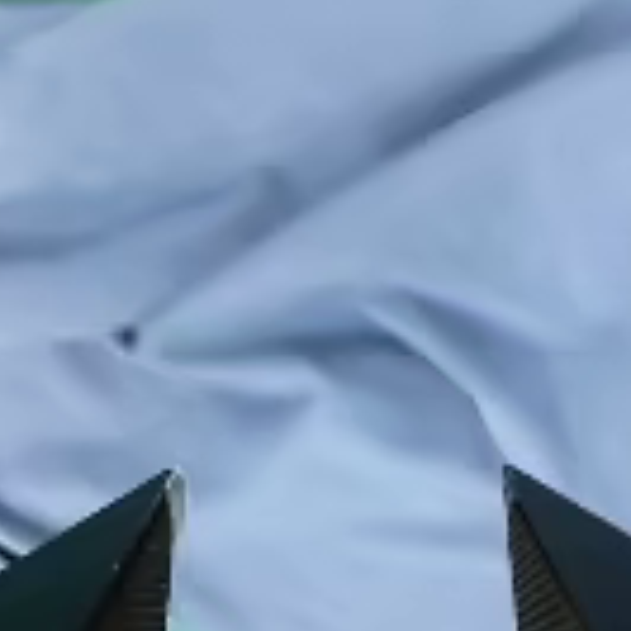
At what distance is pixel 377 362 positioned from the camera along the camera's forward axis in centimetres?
31.9

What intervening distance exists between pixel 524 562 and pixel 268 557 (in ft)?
0.739

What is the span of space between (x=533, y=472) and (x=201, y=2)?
164 mm

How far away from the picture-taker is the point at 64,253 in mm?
366

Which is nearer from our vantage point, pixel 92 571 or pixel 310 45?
pixel 92 571

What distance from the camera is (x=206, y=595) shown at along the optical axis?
0.384 m

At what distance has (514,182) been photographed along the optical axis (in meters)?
0.280

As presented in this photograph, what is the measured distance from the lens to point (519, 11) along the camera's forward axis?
0.275m

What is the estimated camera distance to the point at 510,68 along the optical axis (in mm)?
279

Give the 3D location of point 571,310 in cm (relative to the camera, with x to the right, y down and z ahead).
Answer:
(6.8, -0.1, 29.3)

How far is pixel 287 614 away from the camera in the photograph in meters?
0.370

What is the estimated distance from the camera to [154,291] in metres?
0.352

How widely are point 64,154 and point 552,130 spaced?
0.536 feet

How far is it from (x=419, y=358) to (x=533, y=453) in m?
0.042

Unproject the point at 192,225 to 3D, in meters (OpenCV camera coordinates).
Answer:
(-0.039, -0.028, 0.342)

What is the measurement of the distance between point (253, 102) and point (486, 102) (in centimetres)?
7.1

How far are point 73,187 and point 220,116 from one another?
6.3cm

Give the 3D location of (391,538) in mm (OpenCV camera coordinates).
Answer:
(24, 70, 339)

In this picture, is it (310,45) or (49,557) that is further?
(310,45)

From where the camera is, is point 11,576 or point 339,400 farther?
point 339,400

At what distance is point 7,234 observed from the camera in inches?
14.73
